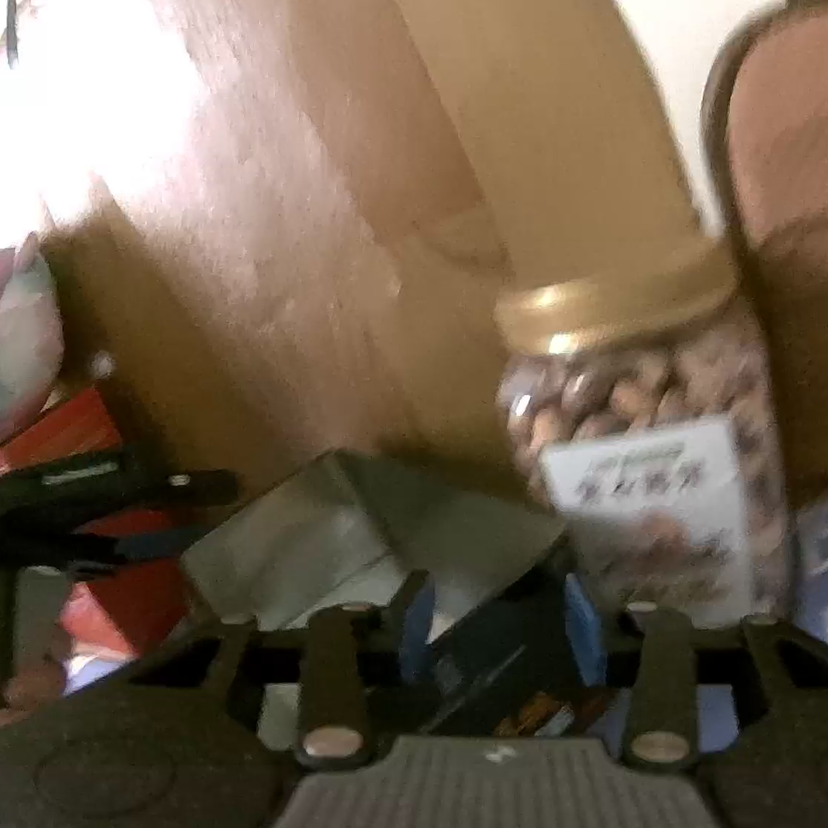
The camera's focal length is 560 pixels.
Q: Relative to the photo, should the red box at (124,613) be pushed down or up so it arrives at the gold lid?
A: Up.
Q: Which way across the photo must the red box at (124,613) be dragged so that it reaches the gold lid? Answer right or left.
A: Right.
Q: is the gold lid more than 1 centimetre across
Answer yes or no.
A: Yes.
Q: depth check: moving the red box at (124,613) to the gold lid, does it go closer to the camera or farther from it?
A: Closer.
